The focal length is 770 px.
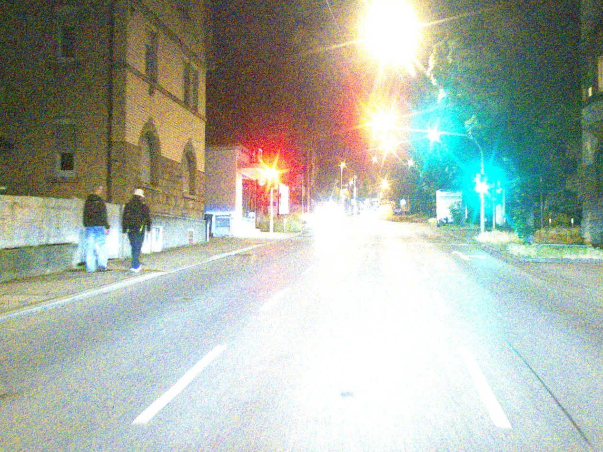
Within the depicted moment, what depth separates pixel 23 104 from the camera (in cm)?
2180

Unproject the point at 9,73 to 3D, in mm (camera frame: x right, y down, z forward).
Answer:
(-8088, -4035, 21892)

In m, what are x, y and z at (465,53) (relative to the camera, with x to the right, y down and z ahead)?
(5.89, -5.93, 27.14)

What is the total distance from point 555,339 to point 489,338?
81 cm

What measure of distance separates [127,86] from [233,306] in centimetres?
1105

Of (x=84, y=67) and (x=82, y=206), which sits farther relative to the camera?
(x=84, y=67)

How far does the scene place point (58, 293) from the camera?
13.2m

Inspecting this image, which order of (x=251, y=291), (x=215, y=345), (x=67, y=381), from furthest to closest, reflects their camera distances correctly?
(x=251, y=291)
(x=215, y=345)
(x=67, y=381)

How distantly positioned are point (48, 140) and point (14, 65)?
2250mm

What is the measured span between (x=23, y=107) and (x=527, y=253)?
15.2 meters

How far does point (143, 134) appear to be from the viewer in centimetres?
2276

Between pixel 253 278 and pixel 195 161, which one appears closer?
pixel 253 278

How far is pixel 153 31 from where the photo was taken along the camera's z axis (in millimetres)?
23848

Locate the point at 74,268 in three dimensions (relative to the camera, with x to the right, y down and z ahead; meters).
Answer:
(-5.06, 0.91, 17.63)

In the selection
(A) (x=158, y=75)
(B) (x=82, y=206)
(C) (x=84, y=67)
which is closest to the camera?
(B) (x=82, y=206)

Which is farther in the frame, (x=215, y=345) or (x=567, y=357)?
(x=215, y=345)

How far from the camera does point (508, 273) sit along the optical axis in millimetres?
18661

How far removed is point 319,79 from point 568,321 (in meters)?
41.7

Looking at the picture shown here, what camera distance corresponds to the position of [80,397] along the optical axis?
6512mm

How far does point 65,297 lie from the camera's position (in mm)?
12620

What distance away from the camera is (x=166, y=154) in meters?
25.3

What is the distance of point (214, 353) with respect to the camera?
832cm

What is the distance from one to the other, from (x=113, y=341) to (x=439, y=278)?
9.76 metres
